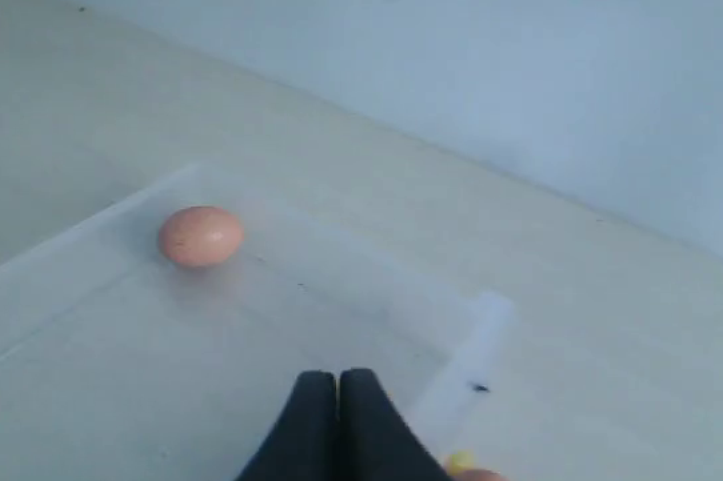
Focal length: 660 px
Input: Judging by the image, how wide do you think the brown egg located at (198, 236) is? Give it in inches.
Output: About 2 inches, judging by the image.
